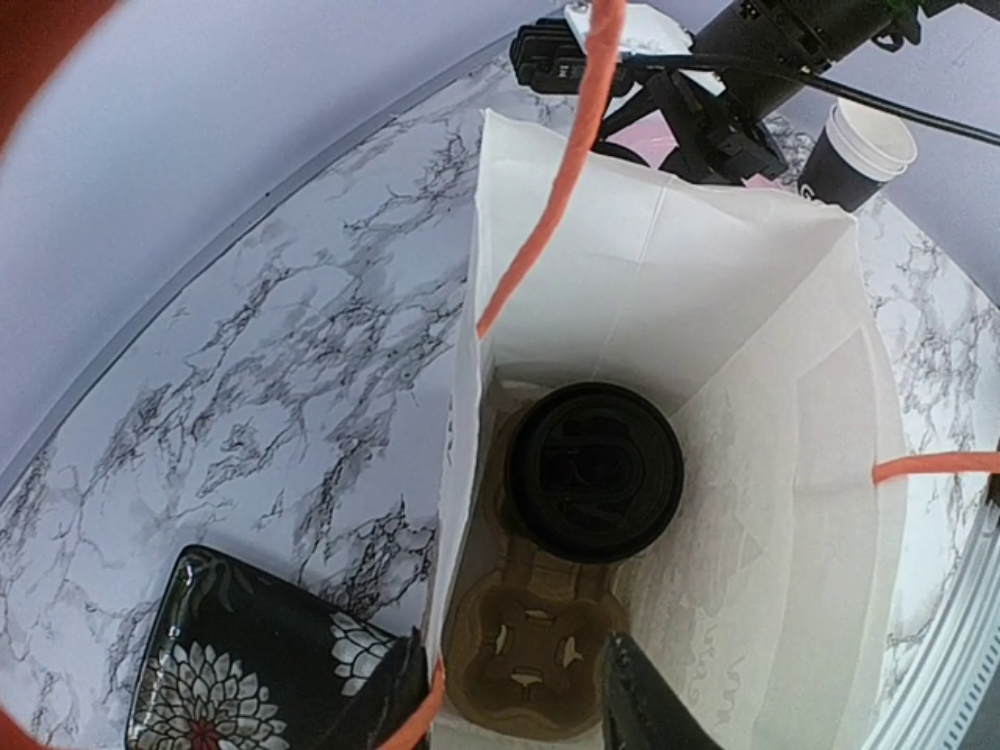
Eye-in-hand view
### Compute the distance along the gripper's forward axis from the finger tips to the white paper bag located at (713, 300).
about 4.7 in

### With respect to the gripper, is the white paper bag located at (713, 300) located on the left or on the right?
right

